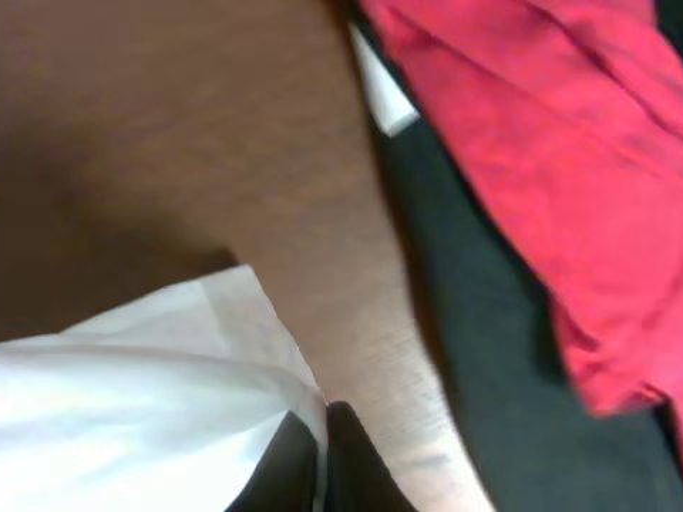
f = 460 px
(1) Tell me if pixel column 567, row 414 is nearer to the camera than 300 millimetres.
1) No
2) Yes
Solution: 2
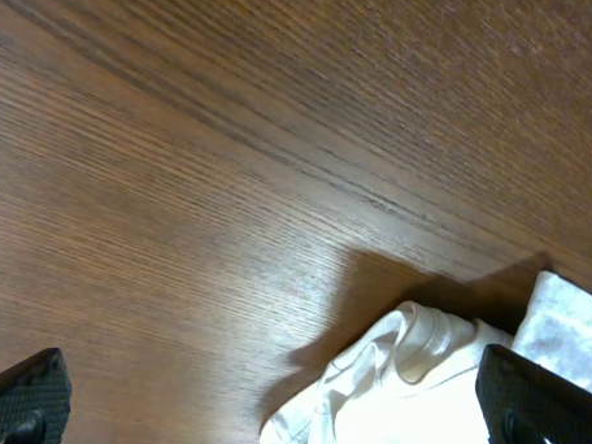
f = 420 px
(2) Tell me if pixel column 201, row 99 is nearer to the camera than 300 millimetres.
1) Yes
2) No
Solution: 1
